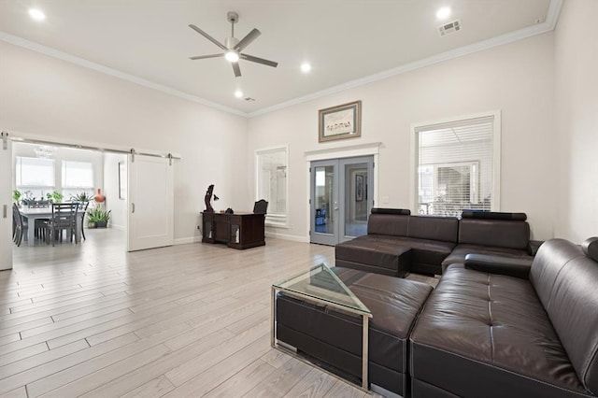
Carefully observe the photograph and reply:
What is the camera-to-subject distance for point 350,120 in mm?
5934

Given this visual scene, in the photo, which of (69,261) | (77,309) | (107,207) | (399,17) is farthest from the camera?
(107,207)

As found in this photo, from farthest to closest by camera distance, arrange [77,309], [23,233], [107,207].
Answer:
[107,207], [23,233], [77,309]

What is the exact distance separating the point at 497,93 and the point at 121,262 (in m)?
7.23

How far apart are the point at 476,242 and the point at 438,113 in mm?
2421

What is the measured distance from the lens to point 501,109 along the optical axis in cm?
422

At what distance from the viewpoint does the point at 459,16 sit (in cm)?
369

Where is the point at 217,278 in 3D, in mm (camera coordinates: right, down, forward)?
(-1212, 1185, 3801)

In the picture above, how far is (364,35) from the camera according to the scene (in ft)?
13.6

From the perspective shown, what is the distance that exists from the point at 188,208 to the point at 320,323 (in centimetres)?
580

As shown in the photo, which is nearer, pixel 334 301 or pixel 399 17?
pixel 334 301

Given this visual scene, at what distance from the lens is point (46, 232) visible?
652cm

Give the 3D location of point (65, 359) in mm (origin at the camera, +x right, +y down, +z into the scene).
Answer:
(-1775, 1220, 1951)

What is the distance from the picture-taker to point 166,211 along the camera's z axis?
620cm

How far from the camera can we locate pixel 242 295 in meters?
3.17

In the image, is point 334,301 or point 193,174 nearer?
point 334,301

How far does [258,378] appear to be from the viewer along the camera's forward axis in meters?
1.75

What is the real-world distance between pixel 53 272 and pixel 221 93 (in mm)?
4930

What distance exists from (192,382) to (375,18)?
15.5ft

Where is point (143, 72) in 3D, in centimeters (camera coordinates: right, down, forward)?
(-328, -267, 541)

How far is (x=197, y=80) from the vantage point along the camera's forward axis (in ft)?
19.0

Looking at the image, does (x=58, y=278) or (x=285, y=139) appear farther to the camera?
(x=285, y=139)

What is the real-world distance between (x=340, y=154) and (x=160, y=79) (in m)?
4.43
